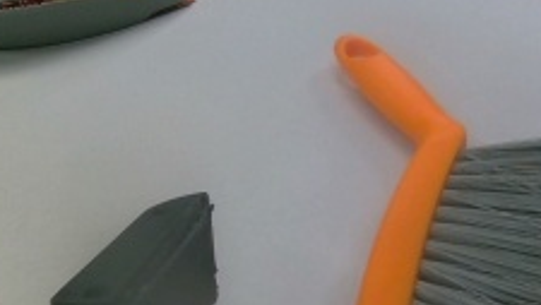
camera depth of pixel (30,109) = 12 inches
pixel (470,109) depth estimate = 9 inches
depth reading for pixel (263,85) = 11 inches
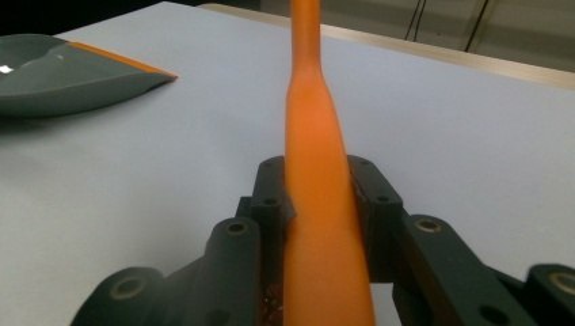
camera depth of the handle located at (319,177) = 4 inches
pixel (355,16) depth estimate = 54 inches
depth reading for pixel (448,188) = 7 inches
